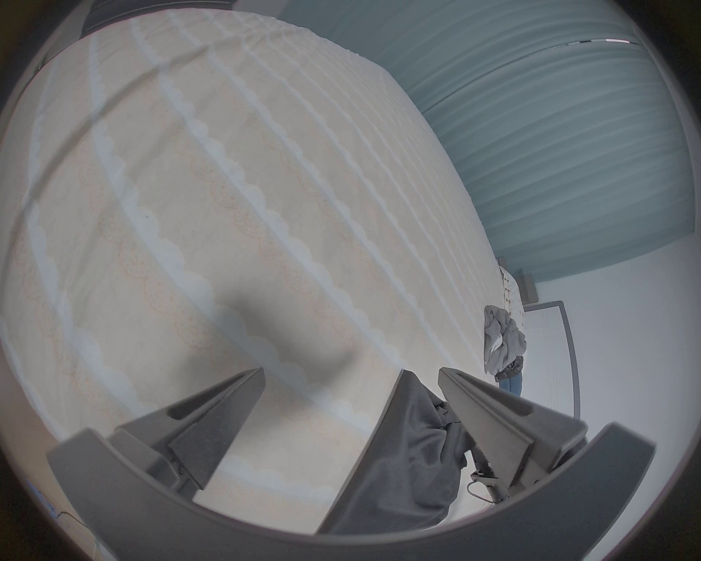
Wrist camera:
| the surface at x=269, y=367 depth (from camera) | 0.117 meters |
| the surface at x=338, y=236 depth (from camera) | 0.184 meters |
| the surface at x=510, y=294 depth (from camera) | 1.007 meters |
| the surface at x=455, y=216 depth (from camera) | 0.520 meters |
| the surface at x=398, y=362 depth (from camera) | 0.205 meters |
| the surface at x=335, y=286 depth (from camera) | 0.170 meters |
